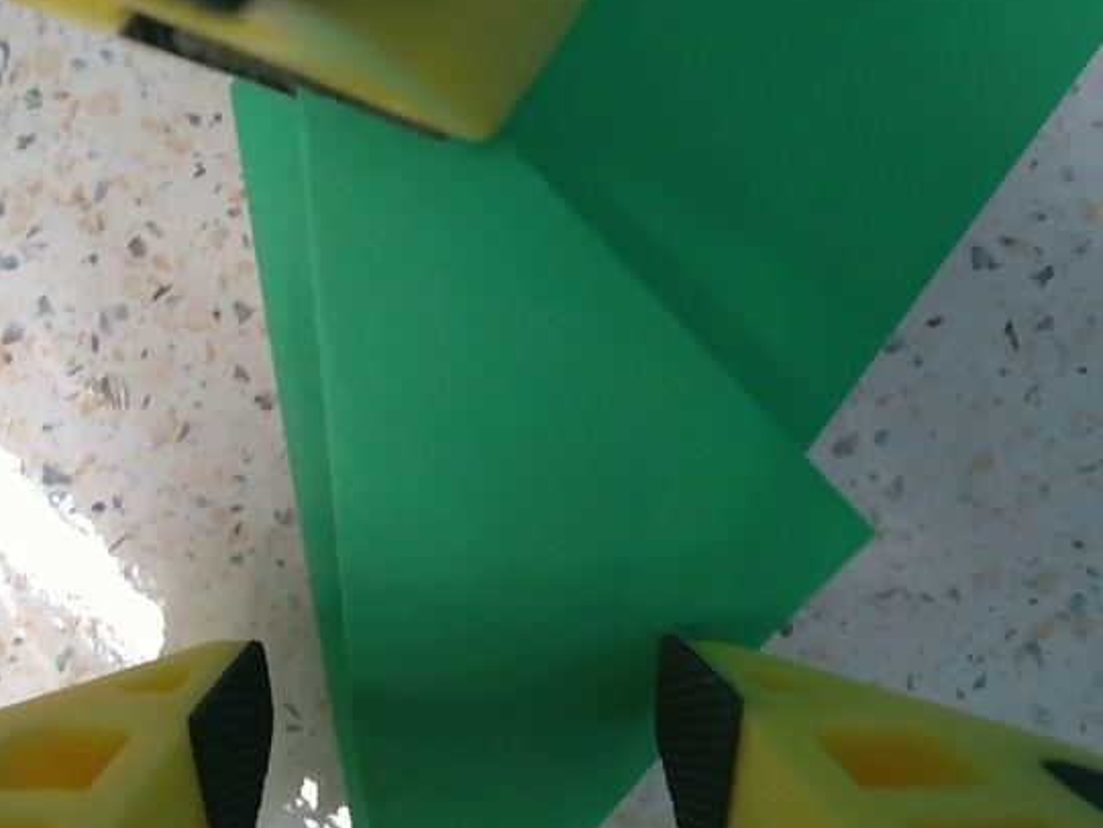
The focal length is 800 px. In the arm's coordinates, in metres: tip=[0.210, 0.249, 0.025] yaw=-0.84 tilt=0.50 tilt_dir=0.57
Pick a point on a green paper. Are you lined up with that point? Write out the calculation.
Green paper: pixel (553, 484)
Where the gripper would land: (458, 654)
Gap right in the picture ≈ 0.012 m
Gap up in the picture ≈ 0.023 m
Picture right, in the arm's axes = (cos(yaw), sin(yaw)) = (cos(-0.84), sin(-0.84)) = (0.667, -0.745)
Picture up, in the arm's axes = (-sin(yaw), cos(yaw)) = (0.745, 0.667)
Move = gap right × picture right + gap up × picture up = 0.012 × (0.667, -0.745) + 0.023 × (0.745, 0.667) = (0.025, 0.006) m
New position = tip + move = (0.210, 0.249) + (0.025, 0.006) = (0.235, 0.255) m
Length of the move = √(0.025² + 0.006²) = 0.026 m
Lined up (within 0.02 m)? 0.026 ≥ 0.02, so no
